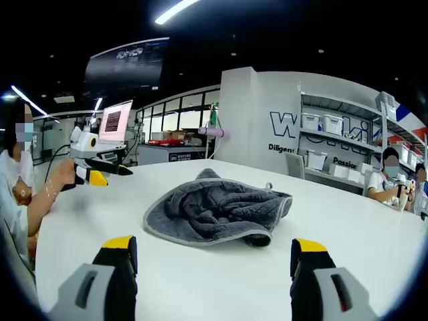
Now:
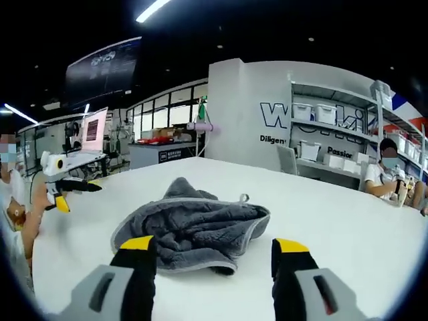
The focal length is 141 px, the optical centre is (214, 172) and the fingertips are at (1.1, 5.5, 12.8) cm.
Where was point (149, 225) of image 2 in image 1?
[187, 203]
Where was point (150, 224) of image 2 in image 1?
[188, 201]
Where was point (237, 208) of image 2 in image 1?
[265, 193]
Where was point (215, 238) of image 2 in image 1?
[254, 211]
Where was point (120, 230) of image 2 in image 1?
[154, 209]
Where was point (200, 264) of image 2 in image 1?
[243, 232]
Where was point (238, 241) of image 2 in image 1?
[274, 211]
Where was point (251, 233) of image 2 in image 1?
[283, 206]
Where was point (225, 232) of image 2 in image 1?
[262, 205]
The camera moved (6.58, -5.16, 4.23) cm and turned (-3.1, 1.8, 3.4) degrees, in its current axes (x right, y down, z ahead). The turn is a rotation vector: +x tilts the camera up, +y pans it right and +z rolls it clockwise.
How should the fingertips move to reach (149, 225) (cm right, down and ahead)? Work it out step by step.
In image 1: (187, 203)
Lens distortion: too large to triangulate
Depth by eye ≈ 24.0 cm
Right of the camera ≈ -12.7 cm
Down from the camera ≈ 10.3 cm
Offset = (right, down, depth) - fingertips = (-12.7, 10.3, 24.0) - (1.1, 5.5, 12.8) = (-13.8, 4.8, 11.2) cm
Between the fingers? no
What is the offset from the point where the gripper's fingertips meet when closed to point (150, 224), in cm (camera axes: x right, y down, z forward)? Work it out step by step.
In image 1: (188, 201)
Lens distortion: too large to triangulate
Depth by eye ≈ 24.0 cm
Right of the camera ≈ -12.5 cm
Down from the camera ≈ 10.0 cm
Offset = (right, down, depth) - fingertips = (-12.5, 10.0, 24.0) - (1.1, 5.5, 12.8) = (-13.6, 4.5, 11.2) cm
Between the fingers? no
